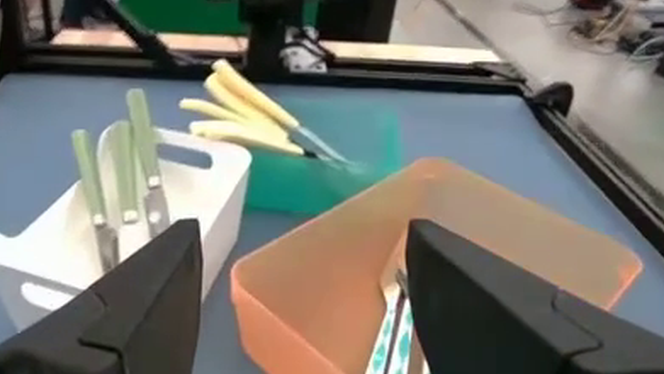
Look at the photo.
Q: distance between the point at 146,174 and the point at 332,373 (metres)? -> 0.230m
is the point at 342,90 closer than 1m to the camera
Write 1 for yes and 0 for no. -> 1
How much distance lies between the point at 568,347 and the point at 36,213, point to point (metres)? -> 0.501m
which is deeper the point at 503,136 or the point at 348,352 -> the point at 503,136
